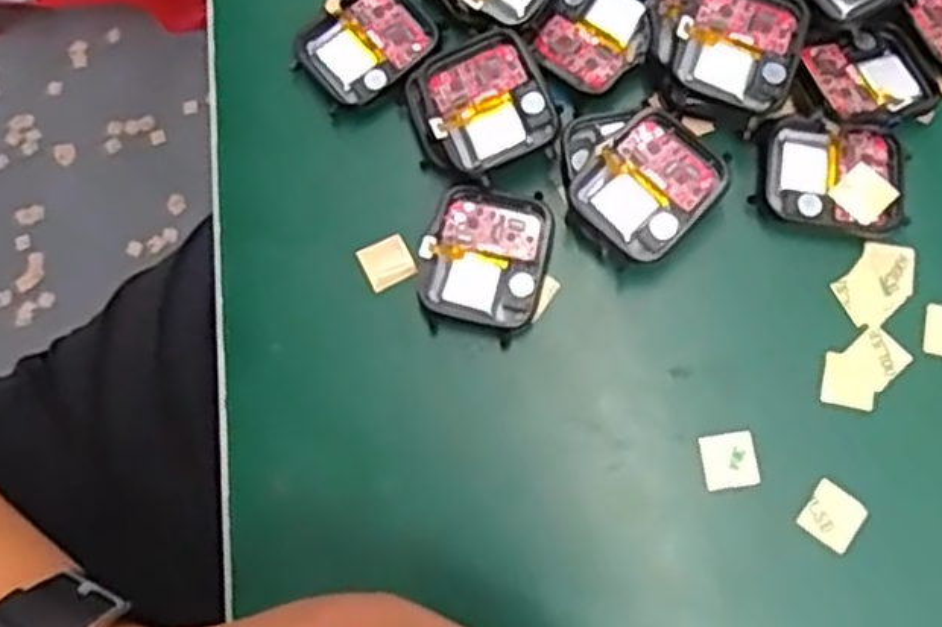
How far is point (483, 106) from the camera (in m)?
0.315
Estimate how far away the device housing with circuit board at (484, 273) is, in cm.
31.4
